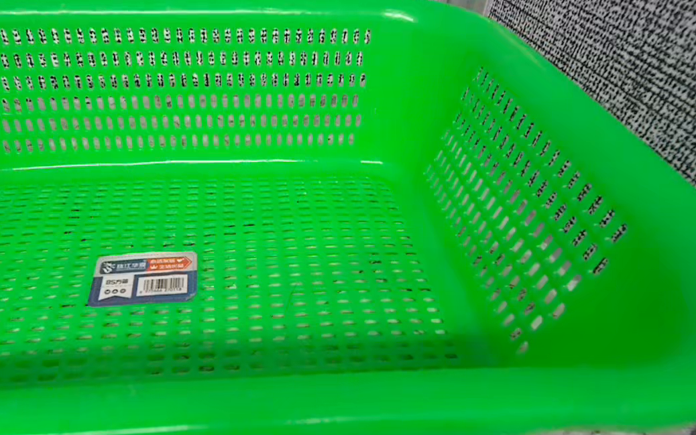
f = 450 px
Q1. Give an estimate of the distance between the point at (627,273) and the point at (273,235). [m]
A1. 0.171

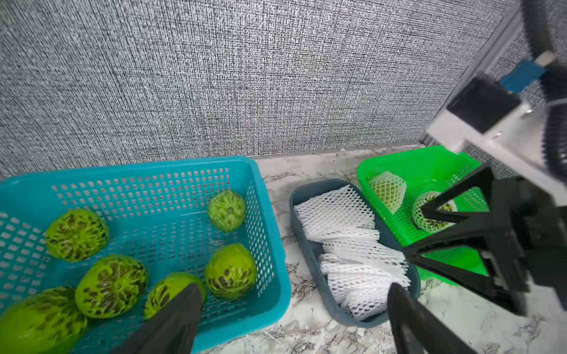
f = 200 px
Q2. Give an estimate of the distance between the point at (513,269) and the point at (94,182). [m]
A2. 0.473

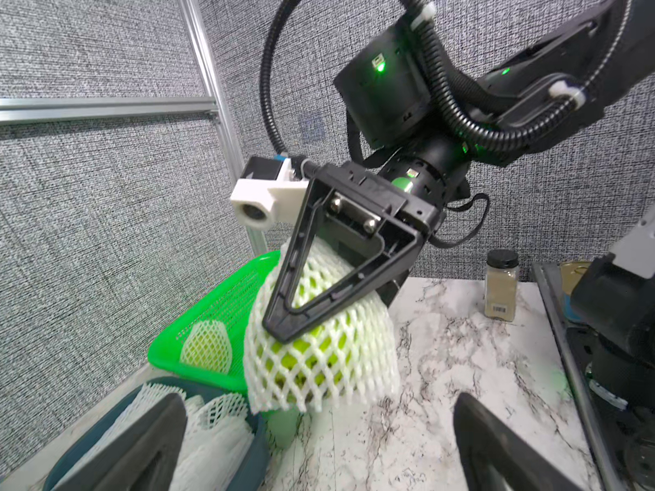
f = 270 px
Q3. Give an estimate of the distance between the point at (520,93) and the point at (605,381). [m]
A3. 0.321

